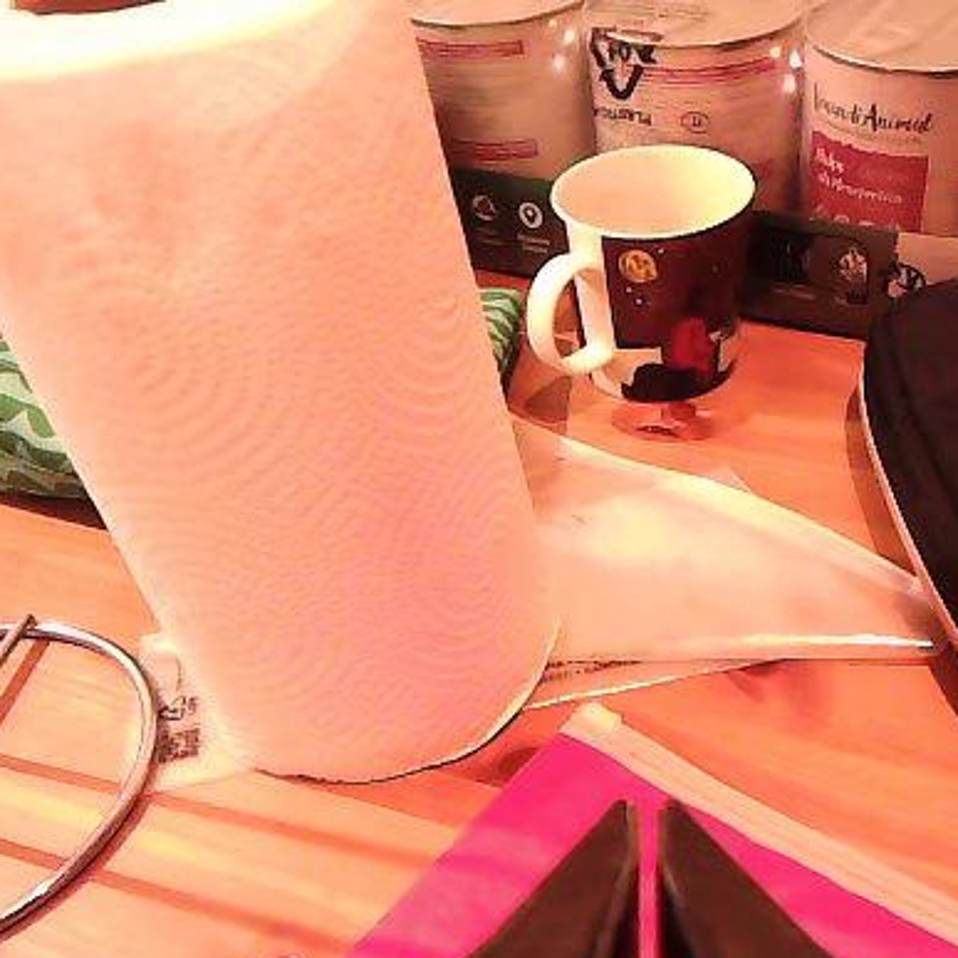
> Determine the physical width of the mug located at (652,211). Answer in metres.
0.08 m wide.
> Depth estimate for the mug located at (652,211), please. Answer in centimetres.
The depth is 49 cm.
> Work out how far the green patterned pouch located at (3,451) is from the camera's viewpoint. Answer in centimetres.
Depth: 44 cm.
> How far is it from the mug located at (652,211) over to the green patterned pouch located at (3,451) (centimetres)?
I get 28 cm.
